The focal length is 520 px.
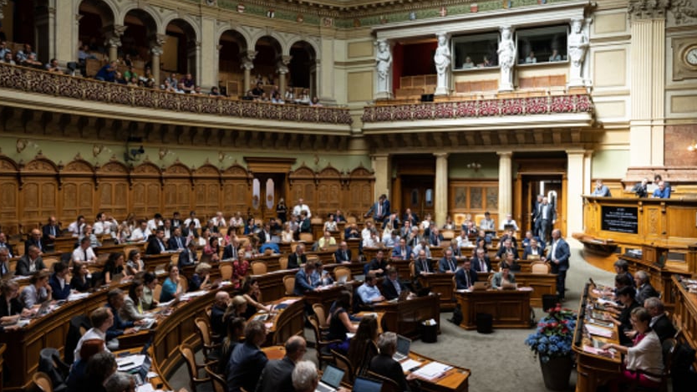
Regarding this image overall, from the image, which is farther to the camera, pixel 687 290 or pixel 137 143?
pixel 137 143

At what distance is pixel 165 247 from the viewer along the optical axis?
13.7m

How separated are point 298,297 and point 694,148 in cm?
1624

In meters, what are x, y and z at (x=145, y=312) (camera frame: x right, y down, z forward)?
(-3.15, 1.81, 8.11)

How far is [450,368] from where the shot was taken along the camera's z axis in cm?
605

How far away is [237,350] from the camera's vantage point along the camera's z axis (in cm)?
560

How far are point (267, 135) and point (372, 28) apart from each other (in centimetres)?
700

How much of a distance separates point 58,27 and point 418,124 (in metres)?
13.6

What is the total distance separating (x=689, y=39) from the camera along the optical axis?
18294 mm

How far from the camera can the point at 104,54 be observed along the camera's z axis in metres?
20.6

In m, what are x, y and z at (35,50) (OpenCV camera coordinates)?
(-10.81, -5.02, 18.31)

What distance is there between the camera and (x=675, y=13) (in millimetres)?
18401

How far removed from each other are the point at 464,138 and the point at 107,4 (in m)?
14.6

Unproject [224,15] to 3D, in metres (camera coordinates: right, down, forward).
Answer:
(-5.22, -7.60, 22.11)

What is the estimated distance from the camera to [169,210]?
66.5 ft

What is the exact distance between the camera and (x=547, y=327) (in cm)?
756

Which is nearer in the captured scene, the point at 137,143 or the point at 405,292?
the point at 405,292

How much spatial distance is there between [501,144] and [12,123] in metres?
17.4

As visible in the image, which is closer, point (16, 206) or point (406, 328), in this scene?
point (406, 328)

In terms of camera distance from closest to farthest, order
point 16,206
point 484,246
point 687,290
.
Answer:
point 687,290 → point 484,246 → point 16,206

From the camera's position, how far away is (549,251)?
13.7 m

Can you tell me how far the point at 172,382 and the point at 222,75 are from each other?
61.7ft

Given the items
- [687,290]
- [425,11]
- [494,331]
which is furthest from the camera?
[425,11]
